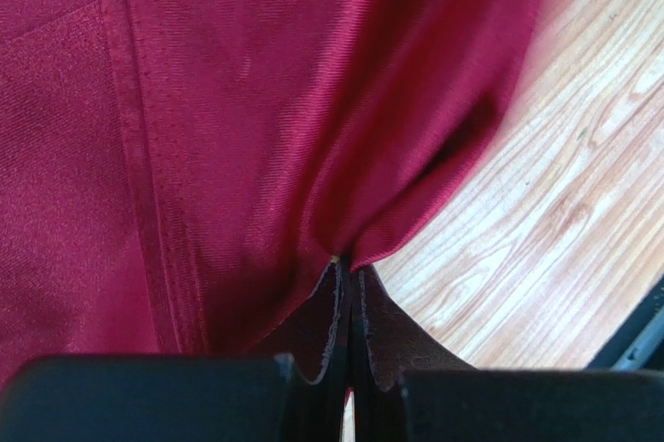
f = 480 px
Along the direction of approach, how far does the red fabric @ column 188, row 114 lie ahead of the tips? -> 0.9 inches
sideways move needed to align with the red fabric? -> 1.8 inches left
